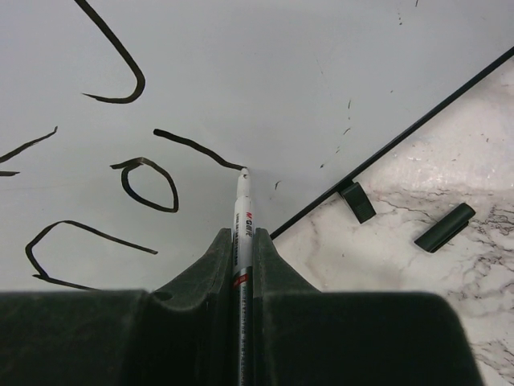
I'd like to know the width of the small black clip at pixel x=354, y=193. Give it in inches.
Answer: about 0.5 in
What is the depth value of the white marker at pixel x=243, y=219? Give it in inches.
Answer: about 5.9 in
